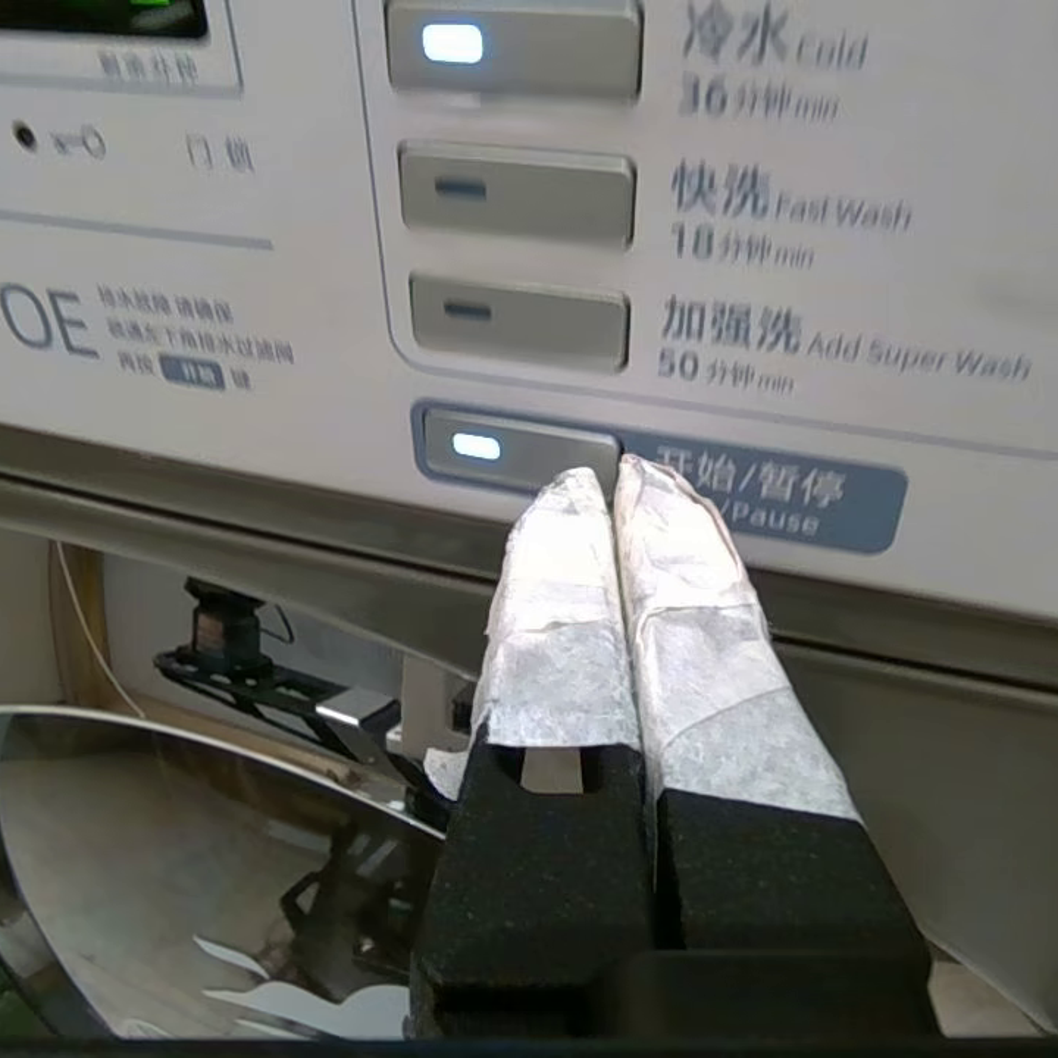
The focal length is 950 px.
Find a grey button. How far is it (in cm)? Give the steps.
Position in the image: (472, 46)
Opposite edges: (388, 50), (639, 50)
Span in the image = 639 - 388 = 251 px
Physical span ~ 3.0 cm
Distance from the camera = focal length * physical span / span in the image = 950 * 3.0 / 251 = 11.4 cm
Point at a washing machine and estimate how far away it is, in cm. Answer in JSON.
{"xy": [132, 306], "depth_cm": 14.4}
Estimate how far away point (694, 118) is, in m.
0.106
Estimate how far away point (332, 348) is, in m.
0.138
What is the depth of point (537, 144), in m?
0.113
